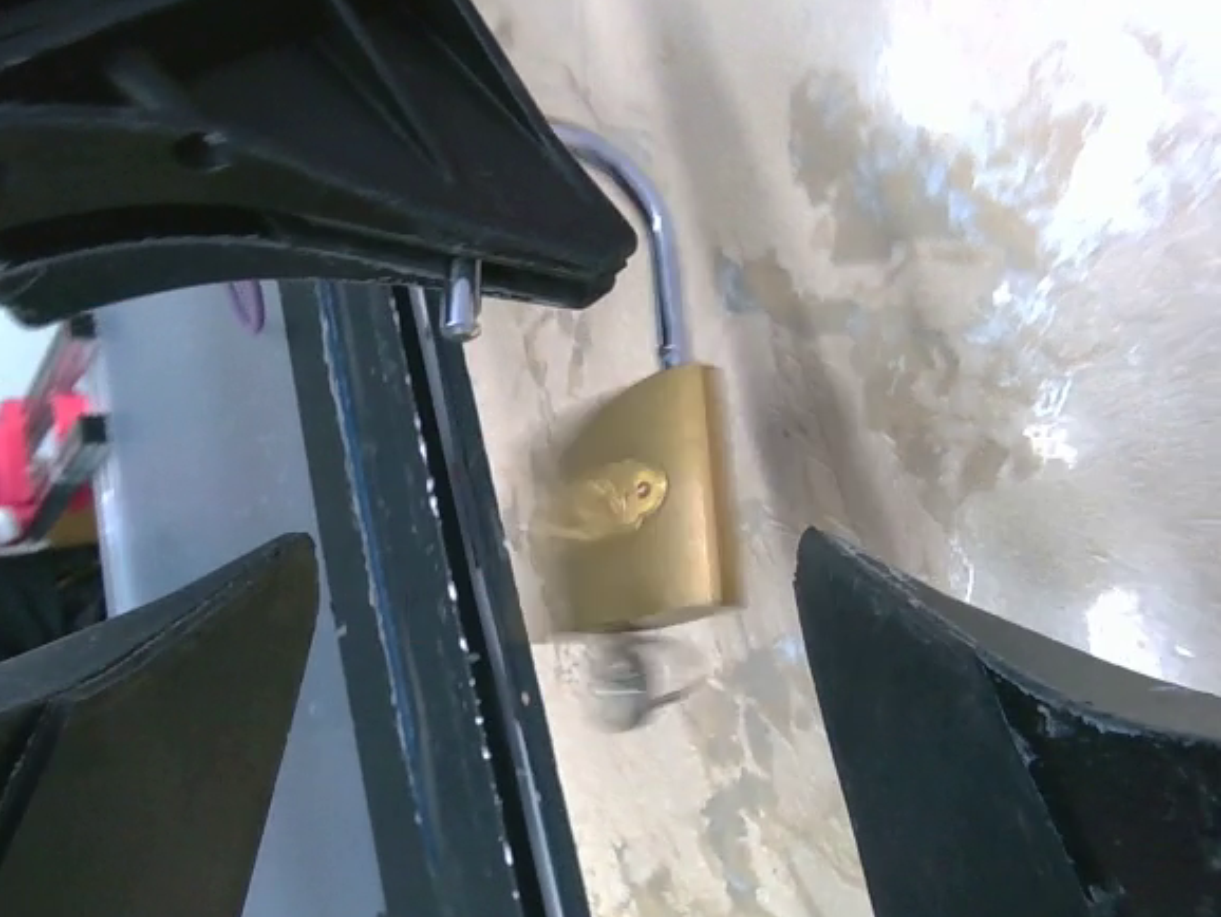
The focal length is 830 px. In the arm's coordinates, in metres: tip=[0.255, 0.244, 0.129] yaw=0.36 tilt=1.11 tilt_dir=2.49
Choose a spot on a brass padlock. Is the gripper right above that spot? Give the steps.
Brass padlock: at (636, 520)
Spot straight below the gripper: (656, 537)
Error right in the picture ≈ -0.005 m
Error up in the picture ≈ 0.003 m
Picture right, in the arm's axes = (cos(yaw), sin(yaw)) = (cos(0.36), sin(0.36)) = (0.936, 0.352)
Picture up, in the arm's axes = (-sin(yaw), cos(yaw)) = (-0.352, 0.936)
Move = error right × picture right + error up × picture up = -0.005 × (0.936, 0.352) + 0.003 × (-0.352, 0.936) = (-0.006, 0.001) m
Goal = tip + move = (0.255, 0.244) + (-0.006, 0.001) = (0.249, 0.245) m
Distance to move = √((-0.006)² + 0.001²) = 0.006 m
Lined up (within 0.02 m)? 0.006 < 0.02, so yes
